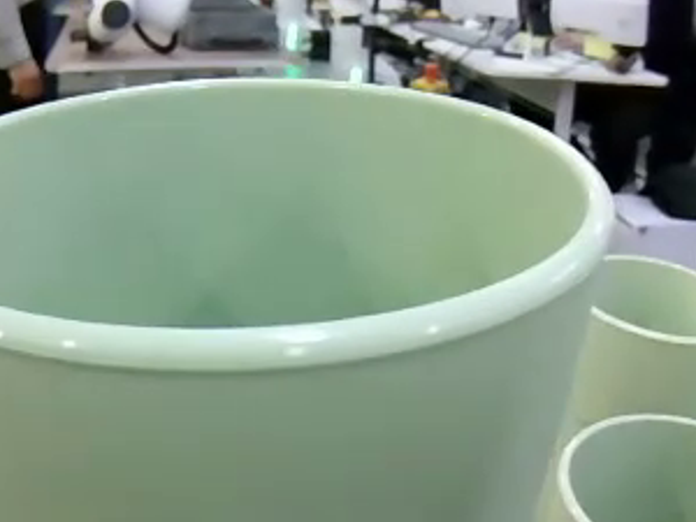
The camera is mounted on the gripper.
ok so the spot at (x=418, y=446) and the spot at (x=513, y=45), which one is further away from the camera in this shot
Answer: the spot at (x=513, y=45)
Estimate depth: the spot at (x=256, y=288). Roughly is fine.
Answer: 131 millimetres
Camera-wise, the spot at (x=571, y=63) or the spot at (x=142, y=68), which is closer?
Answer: the spot at (x=142, y=68)
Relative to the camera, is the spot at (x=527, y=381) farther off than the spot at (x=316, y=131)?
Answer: no
